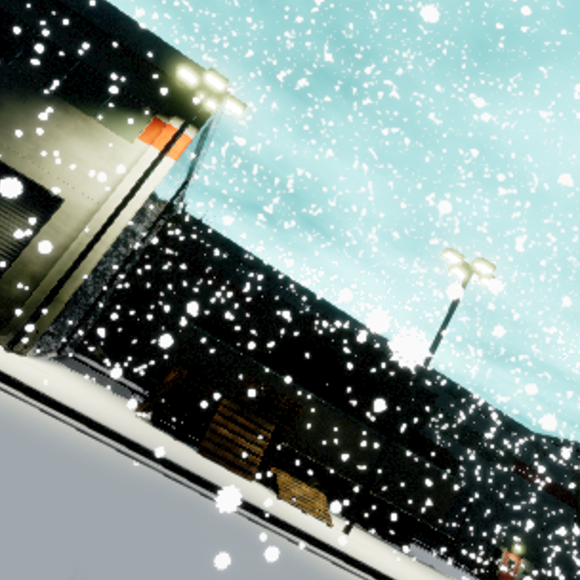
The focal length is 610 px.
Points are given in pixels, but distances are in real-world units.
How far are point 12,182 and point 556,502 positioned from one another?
173 ft

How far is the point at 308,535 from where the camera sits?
15520 millimetres

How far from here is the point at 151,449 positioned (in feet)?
48.9

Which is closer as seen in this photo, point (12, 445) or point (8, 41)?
point (12, 445)

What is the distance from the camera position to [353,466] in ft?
96.4

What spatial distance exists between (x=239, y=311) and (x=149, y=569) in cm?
3680

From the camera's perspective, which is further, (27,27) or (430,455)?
(430,455)

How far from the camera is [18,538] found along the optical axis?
6.38 meters

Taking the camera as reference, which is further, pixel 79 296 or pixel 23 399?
pixel 79 296

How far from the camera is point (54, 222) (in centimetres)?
2091

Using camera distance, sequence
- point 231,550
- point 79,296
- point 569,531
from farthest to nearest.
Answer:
point 569,531
point 79,296
point 231,550

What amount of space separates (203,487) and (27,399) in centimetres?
416

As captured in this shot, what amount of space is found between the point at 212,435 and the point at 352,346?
1530 centimetres

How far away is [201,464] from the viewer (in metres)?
17.6

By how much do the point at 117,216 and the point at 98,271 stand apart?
5.95 m

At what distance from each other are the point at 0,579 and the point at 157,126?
1839 centimetres

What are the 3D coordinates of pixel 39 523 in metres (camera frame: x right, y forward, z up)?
(-2.40, 7.11, -2.24)

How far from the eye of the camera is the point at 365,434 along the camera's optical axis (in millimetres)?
28461

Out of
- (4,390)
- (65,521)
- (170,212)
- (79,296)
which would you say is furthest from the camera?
(170,212)

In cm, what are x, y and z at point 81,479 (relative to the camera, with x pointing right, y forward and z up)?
(-286, 998, -260)

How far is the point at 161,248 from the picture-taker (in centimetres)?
4061

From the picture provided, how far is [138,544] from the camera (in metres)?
8.25

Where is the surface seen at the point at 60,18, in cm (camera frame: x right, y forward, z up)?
(-771, 2133, 938)
